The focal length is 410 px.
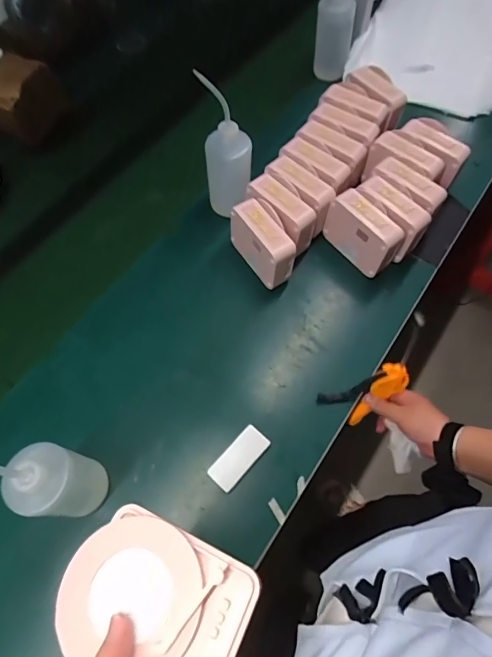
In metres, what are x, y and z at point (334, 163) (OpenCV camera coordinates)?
(0.148, -0.276, 0.694)

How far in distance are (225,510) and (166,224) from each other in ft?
1.65

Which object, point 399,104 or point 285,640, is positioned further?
point 285,640

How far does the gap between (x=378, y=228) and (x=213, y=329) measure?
0.31m

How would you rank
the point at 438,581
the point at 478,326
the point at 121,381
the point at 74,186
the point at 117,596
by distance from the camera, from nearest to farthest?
the point at 438,581
the point at 117,596
the point at 121,381
the point at 74,186
the point at 478,326

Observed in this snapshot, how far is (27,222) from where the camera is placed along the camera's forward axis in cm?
82.5

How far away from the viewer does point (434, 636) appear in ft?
0.67

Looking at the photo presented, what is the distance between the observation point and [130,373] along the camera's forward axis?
673mm

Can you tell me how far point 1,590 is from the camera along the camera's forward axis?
0.58m

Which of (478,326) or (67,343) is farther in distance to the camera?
(478,326)

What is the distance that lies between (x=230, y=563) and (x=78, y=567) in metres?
0.11

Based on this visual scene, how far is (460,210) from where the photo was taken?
28.99 inches

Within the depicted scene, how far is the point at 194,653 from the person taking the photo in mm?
281

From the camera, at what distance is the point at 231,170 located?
65.7cm

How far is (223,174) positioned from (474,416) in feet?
4.32

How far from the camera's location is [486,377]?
143.9 centimetres

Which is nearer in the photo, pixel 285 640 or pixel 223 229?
pixel 223 229

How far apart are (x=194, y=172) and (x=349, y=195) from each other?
0.925ft

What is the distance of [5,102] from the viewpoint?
2.522ft

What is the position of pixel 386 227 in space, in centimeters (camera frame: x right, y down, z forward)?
(21.6, -15.6, 63.9)

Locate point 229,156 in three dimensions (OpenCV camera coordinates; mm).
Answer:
(-26, -267, 644)

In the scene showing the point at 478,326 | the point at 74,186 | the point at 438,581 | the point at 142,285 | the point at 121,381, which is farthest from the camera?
the point at 478,326

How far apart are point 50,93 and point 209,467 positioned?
0.76m
